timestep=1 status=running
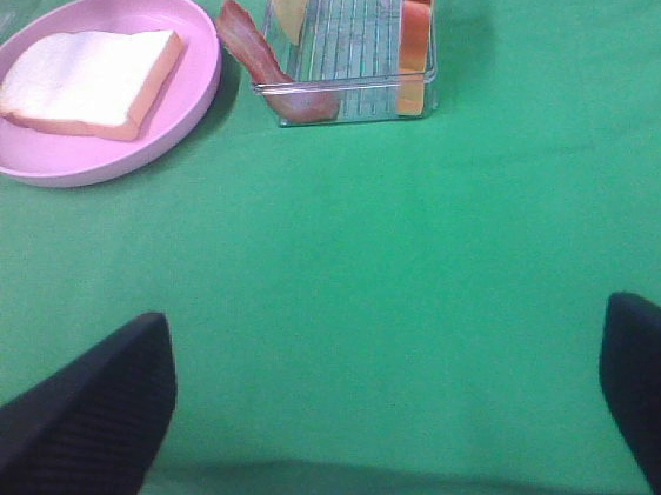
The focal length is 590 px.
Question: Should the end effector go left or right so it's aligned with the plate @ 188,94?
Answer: left

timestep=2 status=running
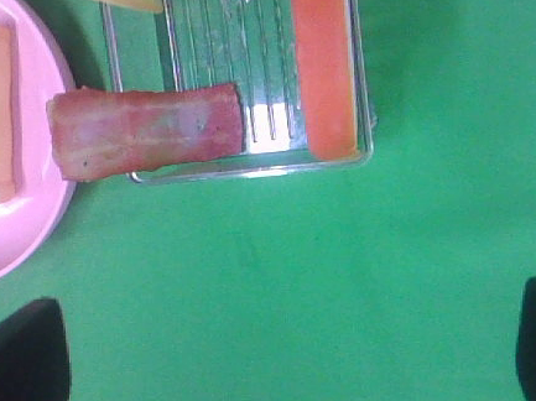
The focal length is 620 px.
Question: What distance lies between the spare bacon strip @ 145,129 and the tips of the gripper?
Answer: approximately 0.23m

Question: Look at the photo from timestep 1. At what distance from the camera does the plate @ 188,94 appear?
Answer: approximately 0.46m

